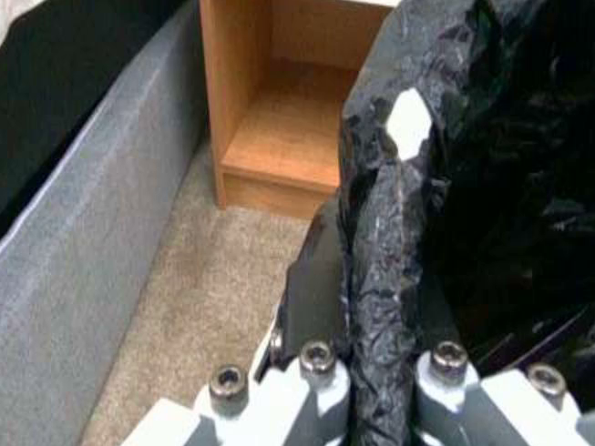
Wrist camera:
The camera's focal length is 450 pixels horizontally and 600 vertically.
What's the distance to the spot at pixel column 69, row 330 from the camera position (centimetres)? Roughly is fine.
46 cm
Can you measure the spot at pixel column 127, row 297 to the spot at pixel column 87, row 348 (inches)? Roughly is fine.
4 in
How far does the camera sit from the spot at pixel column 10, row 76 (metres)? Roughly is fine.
0.40 m
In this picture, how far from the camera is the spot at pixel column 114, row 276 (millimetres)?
541 mm
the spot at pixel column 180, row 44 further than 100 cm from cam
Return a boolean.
false
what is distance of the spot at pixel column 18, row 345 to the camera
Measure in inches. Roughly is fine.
15 in
